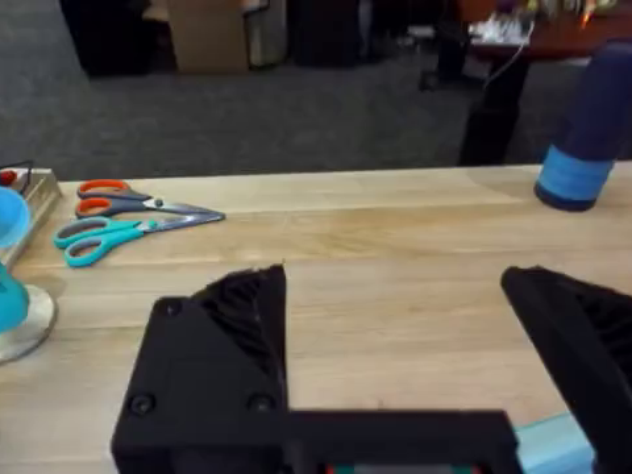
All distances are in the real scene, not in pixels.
Query: Say how far point [86, 115] is from point [292, 132]. Reply in plain English.
Result: Roughly 1.21 m in a straight line.
Query: Compute the depth of point [86, 115] in camera coordinates. Reply in plain English.
Result: The camera is 2.67 m from point [86, 115].
Query: am i right that point [391, 37] is further from camera than point [94, 192]
(yes/no)
Result: yes
Query: If you stretched a string from point [391, 37] straight to point [207, 166], how long would it be? Reply in plain English.
Result: My estimate is 1.94 m.
Query: Are the camera and point [145, 108] separated by more than 2 m? (yes/no)
Result: yes
Query: Camera-to-point [292, 132] range? Reply in plain English.
Result: About 2.51 m from the camera.
Query: How far does the camera sit from point [516, 362]? Reply in plain English.
Result: That's 0.46 m.
Query: What's the straight distance from point [145, 108] over to point [94, 192]? Reply in plain English.
Result: Estimated: 2.29 m.
